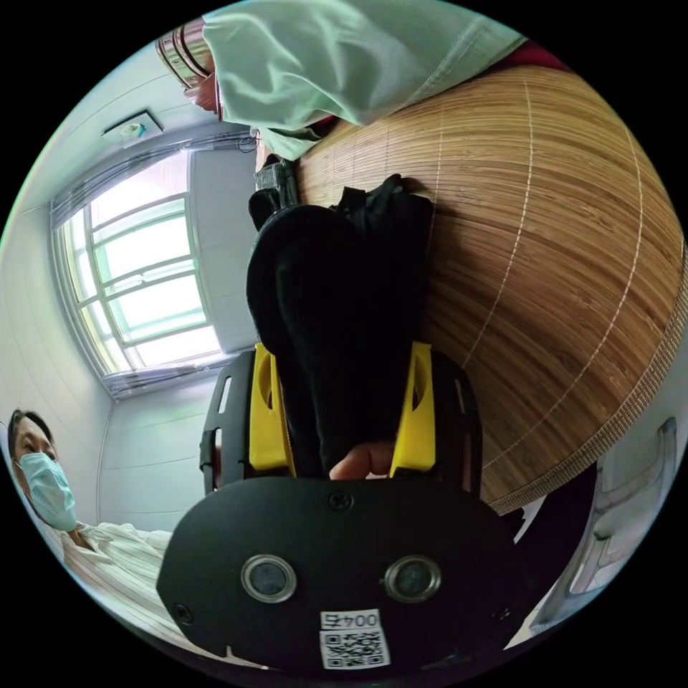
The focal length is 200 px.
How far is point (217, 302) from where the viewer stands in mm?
2096

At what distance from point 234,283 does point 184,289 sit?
67.5 centimetres

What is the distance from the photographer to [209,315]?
2.151 metres

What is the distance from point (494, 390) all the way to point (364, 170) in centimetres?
27.7

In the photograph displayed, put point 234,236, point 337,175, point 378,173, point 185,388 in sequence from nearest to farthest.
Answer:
point 378,173 → point 337,175 → point 234,236 → point 185,388

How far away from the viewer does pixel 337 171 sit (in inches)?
9.45

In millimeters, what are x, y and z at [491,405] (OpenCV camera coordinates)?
(112, 43, 126)

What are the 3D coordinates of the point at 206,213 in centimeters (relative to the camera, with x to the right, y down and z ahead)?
(-150.4, -145.1, 153.0)

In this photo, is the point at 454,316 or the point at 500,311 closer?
the point at 500,311

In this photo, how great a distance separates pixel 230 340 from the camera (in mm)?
2461

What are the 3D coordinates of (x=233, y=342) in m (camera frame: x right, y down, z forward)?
(-1.544, -0.089, 2.500)

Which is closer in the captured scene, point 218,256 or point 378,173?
point 378,173

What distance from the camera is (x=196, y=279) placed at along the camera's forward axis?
1.861 meters

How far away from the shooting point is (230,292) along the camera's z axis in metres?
2.106

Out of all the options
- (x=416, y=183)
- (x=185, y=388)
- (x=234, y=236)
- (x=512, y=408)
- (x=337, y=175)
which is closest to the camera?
(x=512, y=408)

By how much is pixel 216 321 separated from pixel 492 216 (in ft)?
9.100

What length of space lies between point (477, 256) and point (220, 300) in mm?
2620

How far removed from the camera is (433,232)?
14.3 centimetres

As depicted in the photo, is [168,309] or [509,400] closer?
[509,400]

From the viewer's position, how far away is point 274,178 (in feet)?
1.271

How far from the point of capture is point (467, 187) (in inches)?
3.89

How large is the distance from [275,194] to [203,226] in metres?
2.034

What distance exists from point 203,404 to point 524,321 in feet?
9.467
